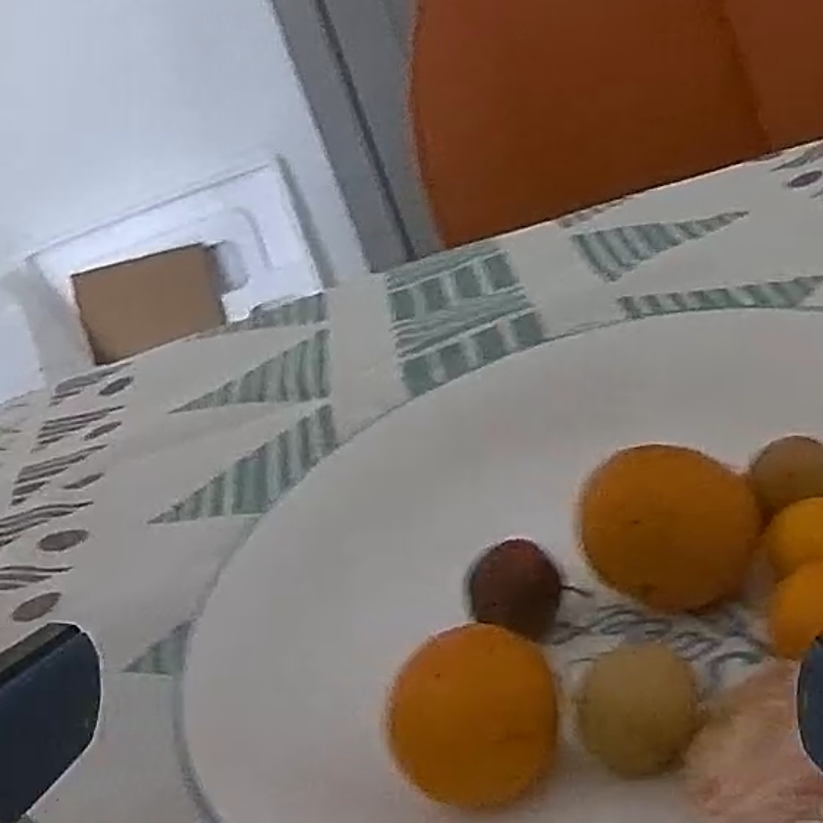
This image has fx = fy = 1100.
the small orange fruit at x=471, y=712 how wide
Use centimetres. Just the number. 3.5
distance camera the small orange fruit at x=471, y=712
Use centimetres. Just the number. 21.3
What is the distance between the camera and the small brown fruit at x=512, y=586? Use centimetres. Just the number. 25.7
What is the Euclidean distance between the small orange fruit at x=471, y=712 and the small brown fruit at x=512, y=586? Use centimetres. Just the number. 4.9
